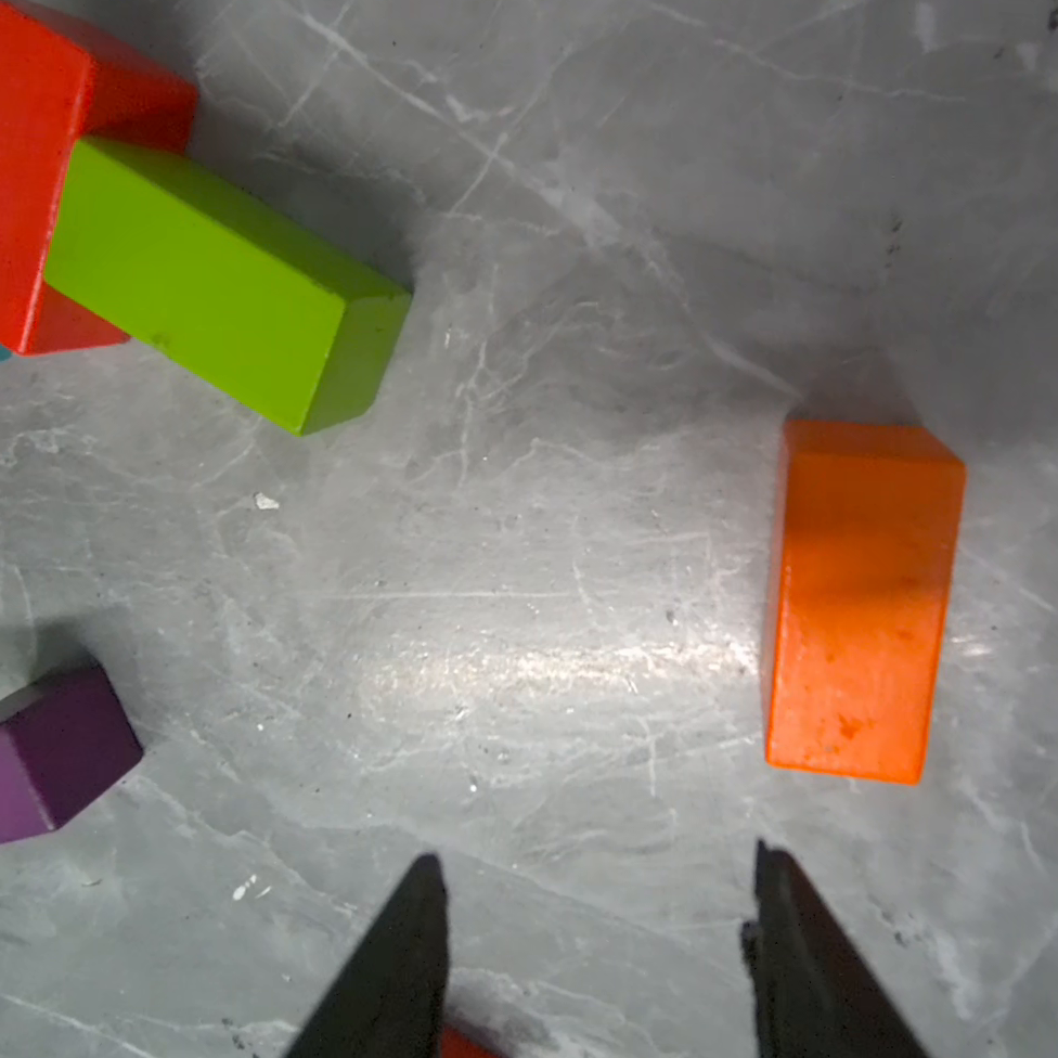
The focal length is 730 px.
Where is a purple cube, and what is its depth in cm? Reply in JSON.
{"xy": [38, 755], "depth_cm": 18.6}
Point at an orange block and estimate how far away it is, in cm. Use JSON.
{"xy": [869, 484], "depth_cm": 12.7}
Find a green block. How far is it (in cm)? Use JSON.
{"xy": [176, 254], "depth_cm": 14.1}
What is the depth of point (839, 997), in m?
0.069
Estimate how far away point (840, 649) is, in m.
0.136
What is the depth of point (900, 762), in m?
0.139
